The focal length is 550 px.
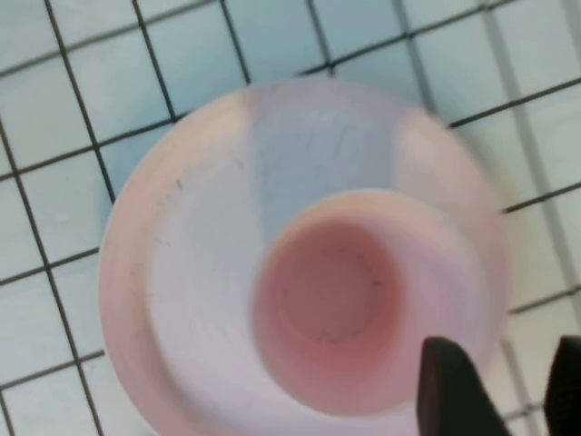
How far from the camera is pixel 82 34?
312 mm

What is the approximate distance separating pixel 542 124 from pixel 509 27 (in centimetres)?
5.6

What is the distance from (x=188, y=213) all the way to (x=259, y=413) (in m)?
0.12

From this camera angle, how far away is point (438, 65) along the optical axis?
11.94 inches

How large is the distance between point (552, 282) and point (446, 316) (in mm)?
67

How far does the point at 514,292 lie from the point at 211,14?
0.747 ft

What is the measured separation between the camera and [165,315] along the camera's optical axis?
0.30m

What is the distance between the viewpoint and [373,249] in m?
0.30

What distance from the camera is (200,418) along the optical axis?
29.6 cm

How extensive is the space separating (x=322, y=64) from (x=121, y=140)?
0.12 m

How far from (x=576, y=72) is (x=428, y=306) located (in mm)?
153

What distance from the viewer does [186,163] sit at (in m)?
0.29

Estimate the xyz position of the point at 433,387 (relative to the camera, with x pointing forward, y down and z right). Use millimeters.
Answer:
(92, 27, 25)

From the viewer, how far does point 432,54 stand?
304 mm

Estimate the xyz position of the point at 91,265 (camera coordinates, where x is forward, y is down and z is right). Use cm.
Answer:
(30.9, 2.3, -10.8)

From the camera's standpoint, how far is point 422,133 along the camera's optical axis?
0.987ft

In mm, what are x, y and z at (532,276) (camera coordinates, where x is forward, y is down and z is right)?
(305, 29, 137)

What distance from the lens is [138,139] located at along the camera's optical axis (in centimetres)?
30.9
